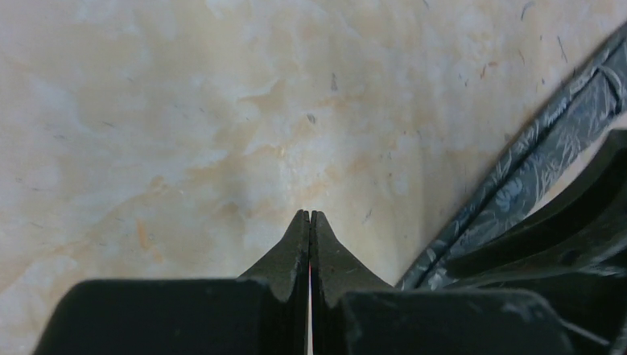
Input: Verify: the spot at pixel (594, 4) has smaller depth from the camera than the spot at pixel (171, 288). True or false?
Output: False.
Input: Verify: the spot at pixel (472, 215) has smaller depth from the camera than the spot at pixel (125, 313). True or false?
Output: False.
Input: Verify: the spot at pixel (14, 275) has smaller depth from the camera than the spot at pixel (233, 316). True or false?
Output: False.
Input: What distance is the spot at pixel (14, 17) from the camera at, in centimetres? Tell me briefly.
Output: Close to 13.7 cm.
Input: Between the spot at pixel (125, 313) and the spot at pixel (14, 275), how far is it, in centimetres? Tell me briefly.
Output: They're about 15.2 cm apart.
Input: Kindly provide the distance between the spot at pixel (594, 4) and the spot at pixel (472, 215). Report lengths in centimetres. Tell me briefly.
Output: My estimate is 24.1 cm.
